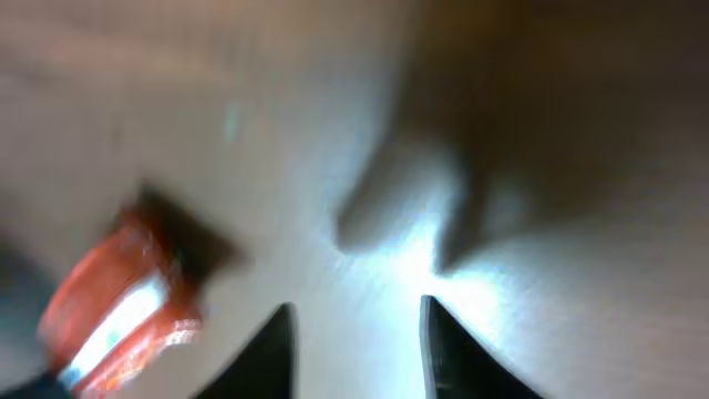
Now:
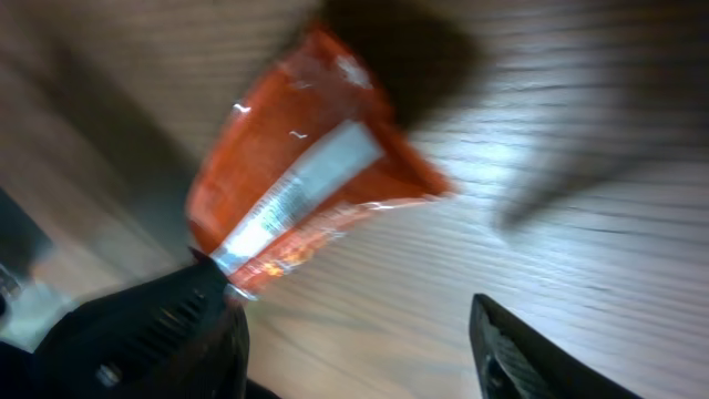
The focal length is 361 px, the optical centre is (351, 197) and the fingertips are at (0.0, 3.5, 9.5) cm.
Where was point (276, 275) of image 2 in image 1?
[114, 377]
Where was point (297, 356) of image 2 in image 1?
out of view
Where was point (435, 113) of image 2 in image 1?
[215, 274]
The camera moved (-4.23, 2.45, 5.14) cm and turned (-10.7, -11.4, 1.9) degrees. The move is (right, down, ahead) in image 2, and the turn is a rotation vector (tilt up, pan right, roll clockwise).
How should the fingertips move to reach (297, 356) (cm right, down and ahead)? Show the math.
Match in image 1: out of view, so can't triangulate
Depth by eye ≈ 24.5 cm
Right of the camera = (x - centre x) · depth / focal length = (297 - 351) · 24.5 / 361 = -3.7 cm
Down from the camera = (y - centre y) · depth / focal length = (356 - 197) · 24.5 / 361 = 10.8 cm
From the fingertips = (right, down, depth) - fingertips = (-3.7, 10.8, 24.5) - (0.0, 3.5, 9.5) = (-3.7, 7.3, 15.0) cm
Would closing now pinch that exact spot? no
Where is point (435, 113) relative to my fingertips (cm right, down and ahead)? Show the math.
Match in image 1: (215, 274)
Lens distortion: small
Without the rotation = (215, 274) rotated by (10.7, 11.4, -1.9) degrees = (296, 206)
Shift in x = 296 - 435 = -139 px
Pixels from centre = 296 - 351 = -55 px
Depth = (focal length · move right - pixels from centre · move ahead) / shift = (361 · (-4.23) - (-55) · 5.14) / (-139) = (-1527.03 - (-282.7)) / (-139) = -1244.33 / (-139) = 9.0 cm
Right of the camera = (x - centre x) · depth / focal length = (435 - 351) · 9.0 / 361 = 2.1 cm
Down from the camera = (y - centre y) · depth / focal length = (113 - 197) · 9.0 / 361 = -2.1 cm
From the fingertips = (right, down, depth) - fingertips = (2.1, -2.1, 9.0) - (0.0, 3.5, 9.5) = (2.1, -5.6, -0.5) cm
Would closing now pinch that exact spot? no
